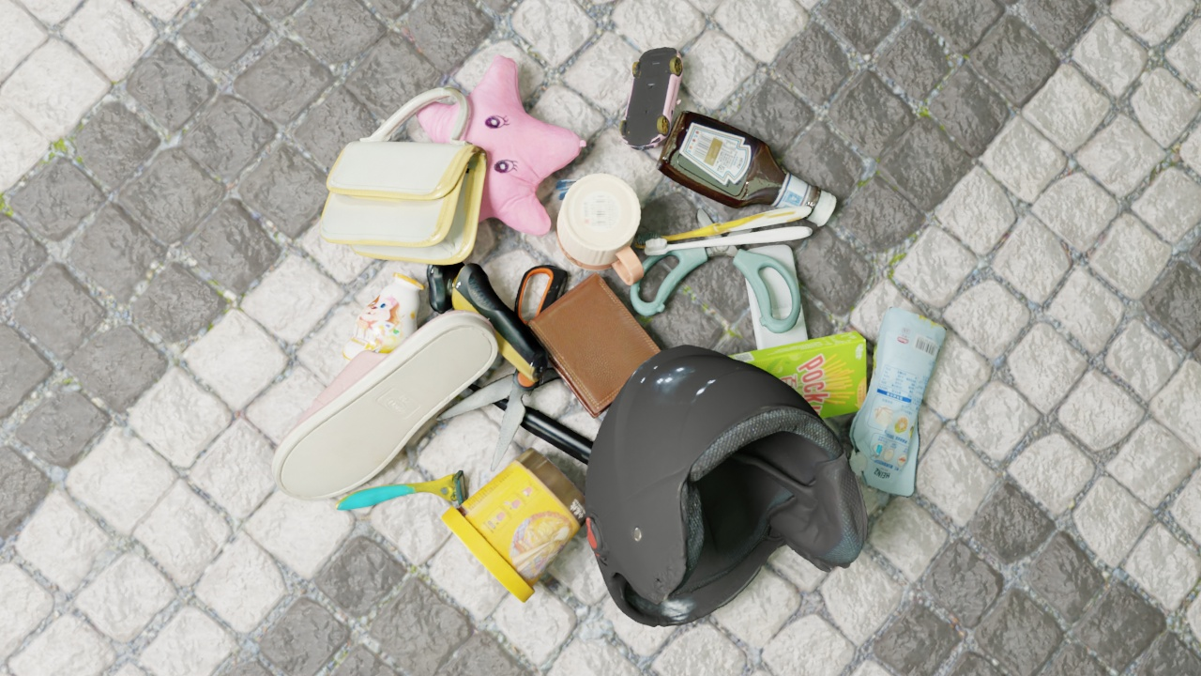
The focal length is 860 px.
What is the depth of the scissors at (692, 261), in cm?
91.9
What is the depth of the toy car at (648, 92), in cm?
93.2
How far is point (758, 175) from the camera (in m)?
0.92
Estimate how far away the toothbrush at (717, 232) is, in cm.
92.2
